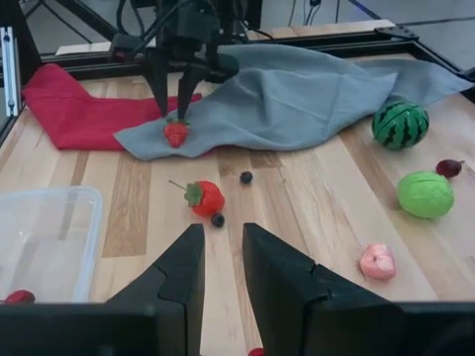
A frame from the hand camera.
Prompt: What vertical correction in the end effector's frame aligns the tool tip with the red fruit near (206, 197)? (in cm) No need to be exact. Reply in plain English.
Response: You'd move 8 centimetres down.

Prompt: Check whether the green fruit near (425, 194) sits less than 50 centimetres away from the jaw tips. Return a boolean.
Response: True

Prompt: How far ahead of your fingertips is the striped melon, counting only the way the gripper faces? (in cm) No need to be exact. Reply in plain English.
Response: Roughly 29 centimetres ahead of the tips.

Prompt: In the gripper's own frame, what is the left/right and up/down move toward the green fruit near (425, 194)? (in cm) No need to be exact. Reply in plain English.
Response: Shift 22 centimetres right and 7 centimetres down.

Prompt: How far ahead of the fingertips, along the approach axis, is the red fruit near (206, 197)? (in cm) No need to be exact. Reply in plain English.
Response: Around 22 centimetres forward.

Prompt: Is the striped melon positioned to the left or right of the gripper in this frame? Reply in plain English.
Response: My answer: right.

